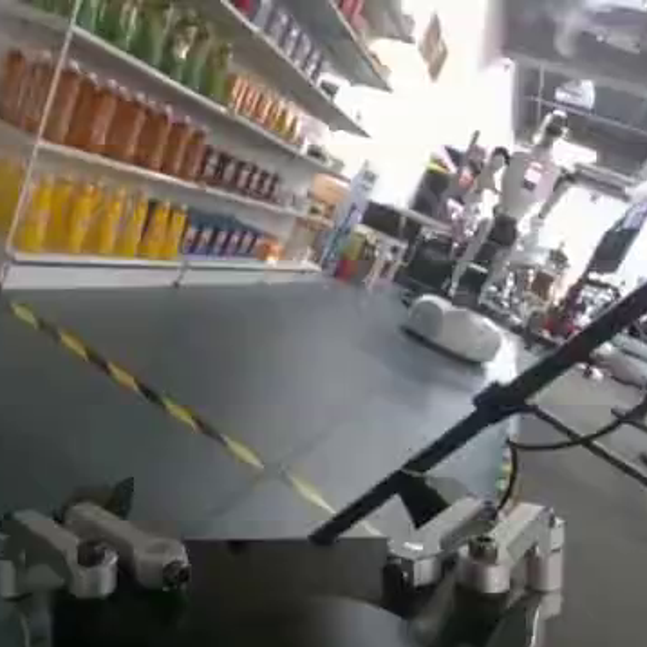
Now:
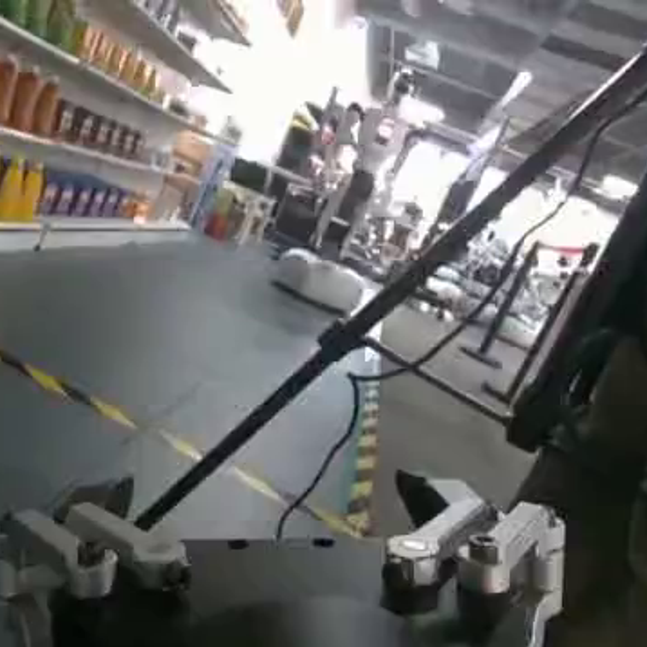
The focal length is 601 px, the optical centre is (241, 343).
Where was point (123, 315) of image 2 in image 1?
[254, 353]
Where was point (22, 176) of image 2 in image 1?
[168, 217]
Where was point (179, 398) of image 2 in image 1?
[306, 441]
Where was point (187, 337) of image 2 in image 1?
[314, 379]
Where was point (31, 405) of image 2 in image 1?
[166, 437]
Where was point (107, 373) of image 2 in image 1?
[237, 410]
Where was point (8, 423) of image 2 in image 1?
[144, 453]
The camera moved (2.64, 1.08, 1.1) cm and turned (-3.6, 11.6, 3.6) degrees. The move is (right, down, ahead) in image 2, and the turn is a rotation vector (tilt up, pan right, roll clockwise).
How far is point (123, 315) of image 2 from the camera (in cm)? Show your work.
Match in image 1: (254, 353)
Lens distortion: small
Corrected for the turn = (254, 353) rotated by (3.6, -11.6, -3.6) degrees = (131, 318)
Shift in x = 131 - 123 = 8 px, too small to triangulate
Depth: about 219.0 cm
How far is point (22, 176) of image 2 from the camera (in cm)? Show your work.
Match in image 1: (168, 217)
Lens distortion: small
Corrected for the turn = (168, 217) rotated by (3.6, -11.6, -3.6) degrees = (28, 179)
Shift in x = 28 - 22 = 6 px, too small to triangulate
Depth: about 239.9 cm
